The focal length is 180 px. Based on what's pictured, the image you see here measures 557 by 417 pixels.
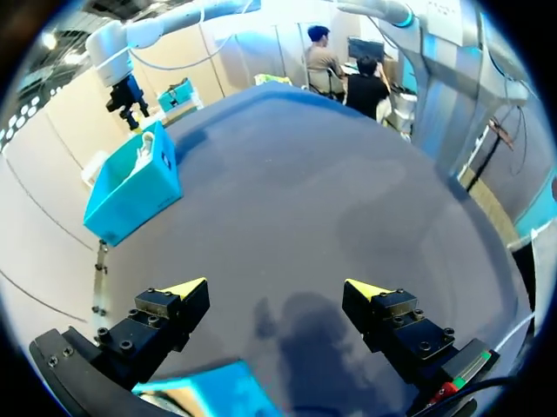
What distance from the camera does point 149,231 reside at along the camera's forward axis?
400 mm

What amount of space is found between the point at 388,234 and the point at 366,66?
1678 millimetres

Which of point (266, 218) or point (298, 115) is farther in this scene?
point (298, 115)

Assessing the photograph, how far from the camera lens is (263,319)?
0.25 meters

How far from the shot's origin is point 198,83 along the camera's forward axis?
1687mm

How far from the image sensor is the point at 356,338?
0.688 ft

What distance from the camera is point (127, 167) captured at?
1.892 ft

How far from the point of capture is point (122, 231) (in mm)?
388

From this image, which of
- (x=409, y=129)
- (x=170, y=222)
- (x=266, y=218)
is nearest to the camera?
(x=266, y=218)

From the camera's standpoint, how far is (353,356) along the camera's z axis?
0.635 ft

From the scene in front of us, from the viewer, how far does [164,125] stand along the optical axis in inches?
63.79

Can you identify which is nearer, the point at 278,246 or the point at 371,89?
the point at 278,246

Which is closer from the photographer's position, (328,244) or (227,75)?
(328,244)

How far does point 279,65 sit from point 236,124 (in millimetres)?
1818

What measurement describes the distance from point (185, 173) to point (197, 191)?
0.368ft

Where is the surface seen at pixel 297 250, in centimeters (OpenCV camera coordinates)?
(3.5, 6.5, 31.0)

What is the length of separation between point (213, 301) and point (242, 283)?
63mm

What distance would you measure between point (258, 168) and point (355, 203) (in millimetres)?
243

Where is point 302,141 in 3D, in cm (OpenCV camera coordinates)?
(7.1, -19.9, 48.2)

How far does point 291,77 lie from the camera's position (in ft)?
6.05

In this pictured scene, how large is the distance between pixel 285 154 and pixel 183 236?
322 millimetres

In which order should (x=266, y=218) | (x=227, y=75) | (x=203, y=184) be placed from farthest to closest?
1. (x=227, y=75)
2. (x=203, y=184)
3. (x=266, y=218)

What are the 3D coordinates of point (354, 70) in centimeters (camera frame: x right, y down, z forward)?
(96.1, -175.8, 161.7)
